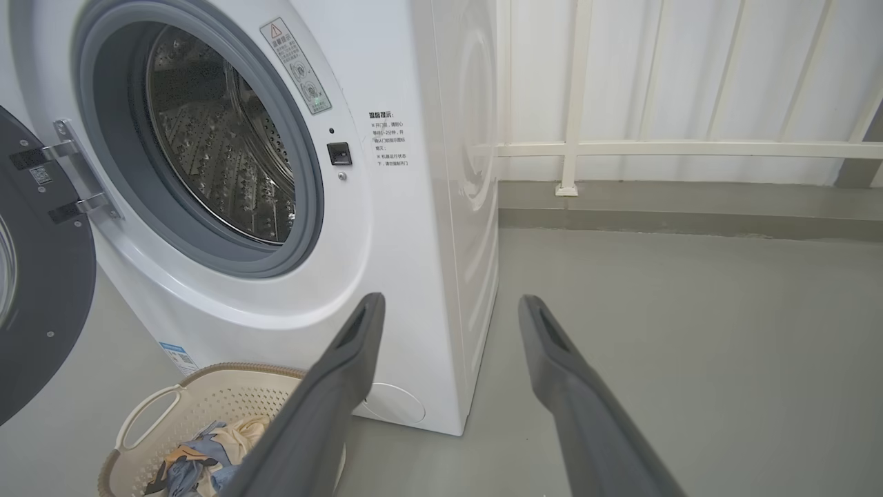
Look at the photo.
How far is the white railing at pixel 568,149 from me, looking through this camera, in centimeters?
105.4 cm
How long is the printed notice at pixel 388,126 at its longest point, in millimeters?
45 mm
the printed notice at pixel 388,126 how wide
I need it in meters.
0.032 m
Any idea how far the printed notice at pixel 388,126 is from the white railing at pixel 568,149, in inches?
35.6 in
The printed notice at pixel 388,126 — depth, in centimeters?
28.7 cm
